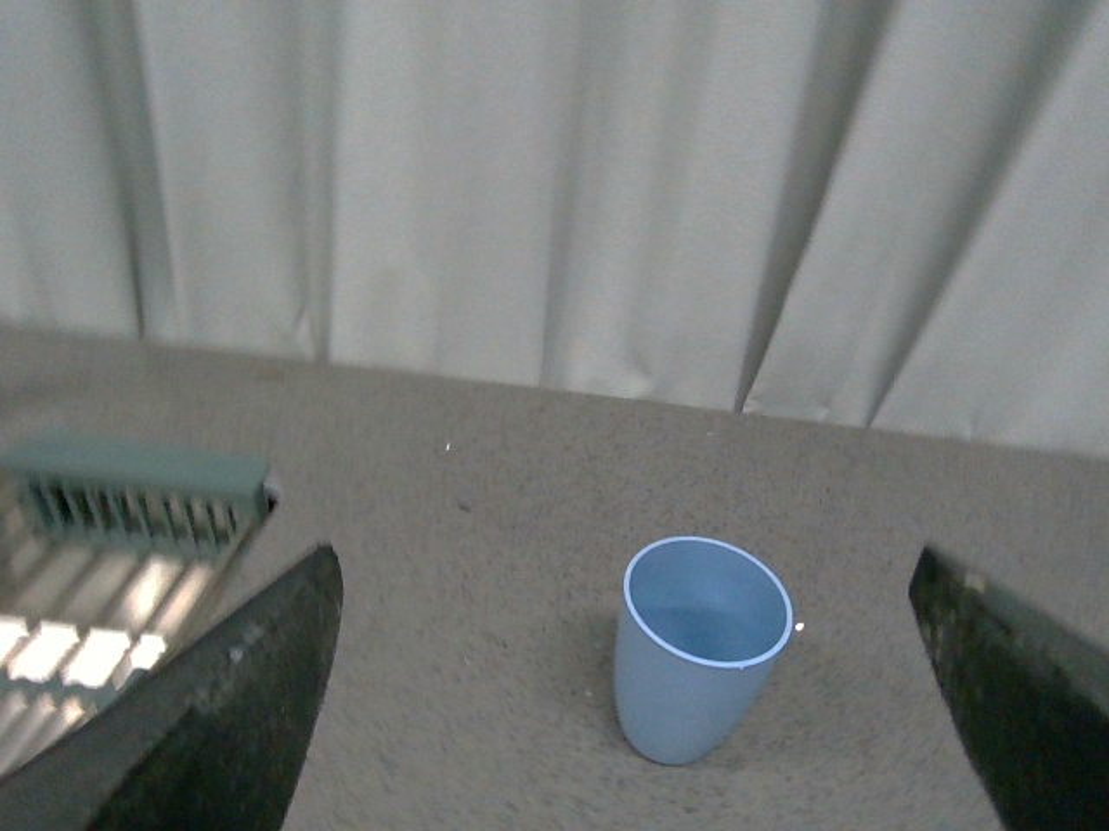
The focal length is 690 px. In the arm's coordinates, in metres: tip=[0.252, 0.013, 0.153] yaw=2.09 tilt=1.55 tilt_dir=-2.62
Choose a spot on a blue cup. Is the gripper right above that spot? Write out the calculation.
Blue cup: pixel (706, 622)
Spot straight below the gripper: below the image
Gap right in the image: about 0.100 m
Gap up in the image: about 0.192 m
Image right, in the arm's axes = (cos(yaw), sin(yaw)) = (cos(2.09), sin(2.09)) = (-0.496, 0.868)
Image up, in the arm's axes = (-sin(yaw), cos(yaw)) = (-0.868, -0.496)
Move = gap right * image right + gap up * image up = 0.100 * (-0.496, 0.868) + 0.192 * (-0.868, -0.496) = (-0.216, -0.008) m
Target = tip + move = (0.252, 0.013) + (-0.216, -0.008) = (0.036, 0.005) m
Distance to move = sqrt((-0.216)^2 + (-0.008)^2) = 0.216 m
Lined up (within 0.02 m)? 0.216 >= 0.02, so no
